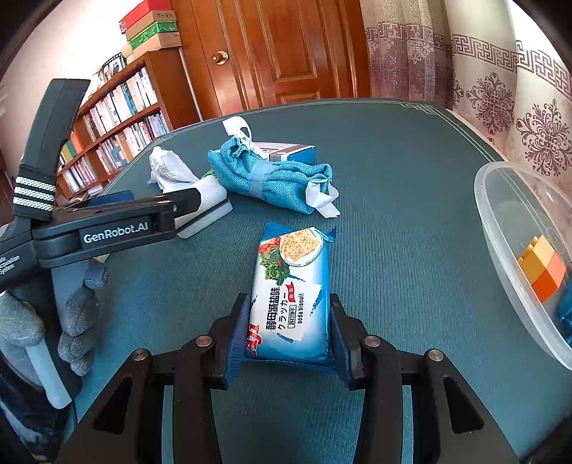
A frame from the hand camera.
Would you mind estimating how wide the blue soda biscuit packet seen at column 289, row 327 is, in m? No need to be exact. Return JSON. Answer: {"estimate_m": 0.04}
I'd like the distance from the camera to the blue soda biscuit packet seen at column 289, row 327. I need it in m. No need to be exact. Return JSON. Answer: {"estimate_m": 0.10}
